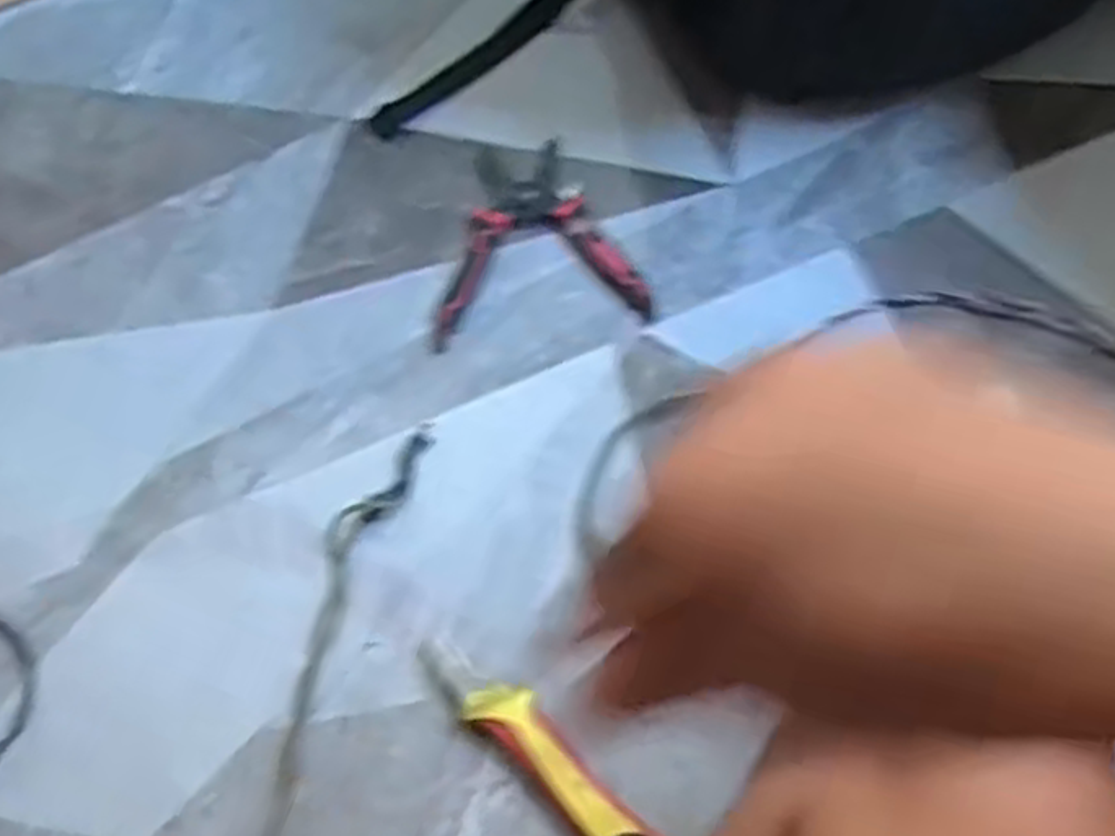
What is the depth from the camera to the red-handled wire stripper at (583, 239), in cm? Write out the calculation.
Edges: (435, 313), (656, 313)
True size parallel to the image plane ≈ 13.9 cm
Size in pixels = 656 − 435 = 221 px
Focal length ≈ 1150 px
Distance = focal length × true size / size in pixels = 1150 × 13.9 / 221 = 72.3 cm
